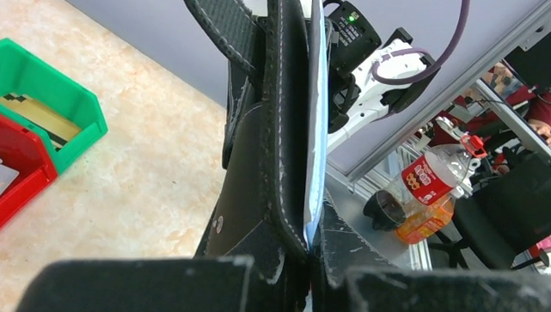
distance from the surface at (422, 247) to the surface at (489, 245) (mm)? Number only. 1633
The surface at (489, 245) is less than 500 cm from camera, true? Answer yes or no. yes
